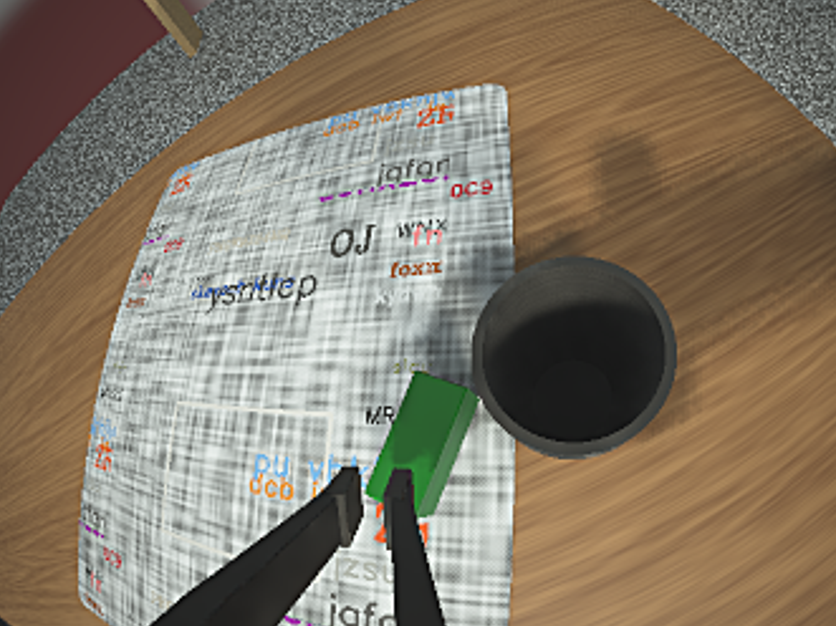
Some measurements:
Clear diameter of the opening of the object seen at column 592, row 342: 6 centimetres
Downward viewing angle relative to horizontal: 59°
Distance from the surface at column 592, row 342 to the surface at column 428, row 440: 8 centimetres
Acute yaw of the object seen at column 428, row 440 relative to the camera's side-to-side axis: 66°
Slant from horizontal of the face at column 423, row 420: 0°
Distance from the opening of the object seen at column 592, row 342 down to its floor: 7 centimetres
